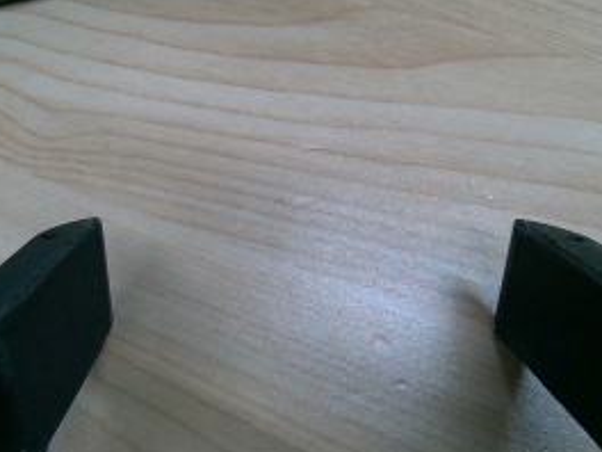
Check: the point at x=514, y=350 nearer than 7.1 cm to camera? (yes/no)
No.
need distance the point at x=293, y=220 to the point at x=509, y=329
The distance is about 49 mm.
